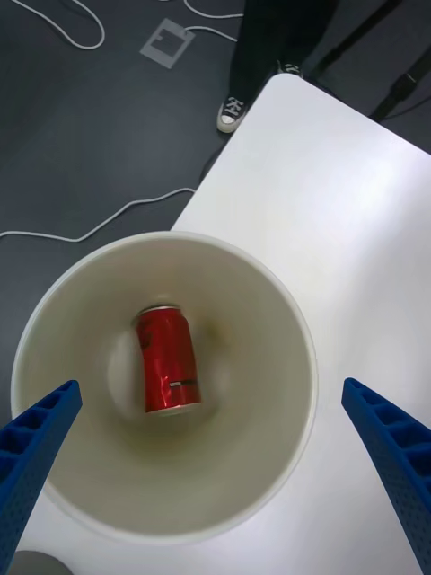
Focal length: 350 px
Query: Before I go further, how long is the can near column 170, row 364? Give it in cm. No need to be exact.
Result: 13 cm
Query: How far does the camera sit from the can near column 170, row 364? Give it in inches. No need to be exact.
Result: 16 in
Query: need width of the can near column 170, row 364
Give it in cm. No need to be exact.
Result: 6 cm
